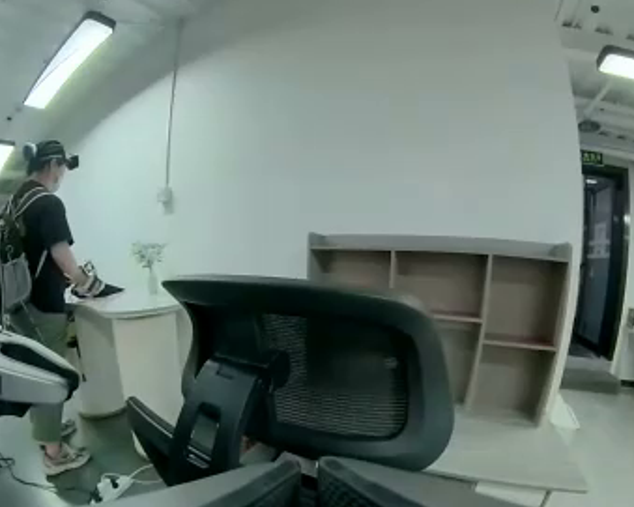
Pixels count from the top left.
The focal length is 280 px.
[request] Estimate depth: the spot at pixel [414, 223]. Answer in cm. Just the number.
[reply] 105.9
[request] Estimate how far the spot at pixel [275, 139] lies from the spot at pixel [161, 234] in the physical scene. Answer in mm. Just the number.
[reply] 873
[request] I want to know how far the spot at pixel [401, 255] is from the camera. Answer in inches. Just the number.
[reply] 40.4
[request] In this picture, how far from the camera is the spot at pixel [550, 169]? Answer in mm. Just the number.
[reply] 875
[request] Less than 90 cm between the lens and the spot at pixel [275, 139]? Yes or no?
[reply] No.
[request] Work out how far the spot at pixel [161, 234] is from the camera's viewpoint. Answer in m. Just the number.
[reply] 1.574
